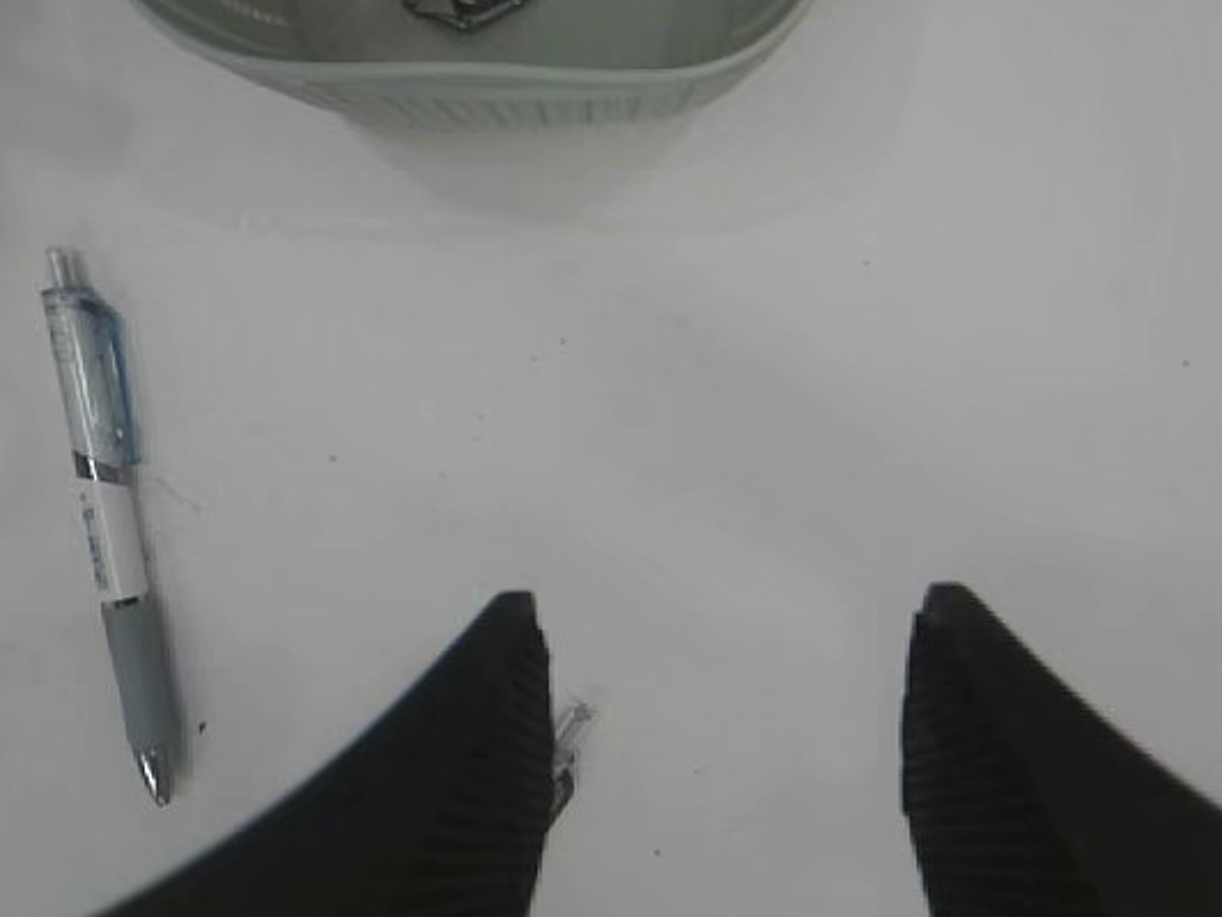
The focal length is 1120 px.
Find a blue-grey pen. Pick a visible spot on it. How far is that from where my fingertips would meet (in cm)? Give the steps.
Where the fingertips would meet: at (724, 620), depth ≈ 12.1 cm
Blue-grey pen: at (106, 520), depth ≈ 29.7 cm
Forward = object depth - fingertip depth = 29.7 - 12.1 = 17.6 cm
Right of the fingertips ≈ -16.3 cm
Down from the fingertips ≈ 1.0 cm
Total distance = √(forward² + right² + down²) = √(17.6² + (-16.3)² + 1.0²) = 24.0 cm
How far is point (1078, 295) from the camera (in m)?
0.33
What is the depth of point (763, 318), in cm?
32.5
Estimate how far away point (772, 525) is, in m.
0.32
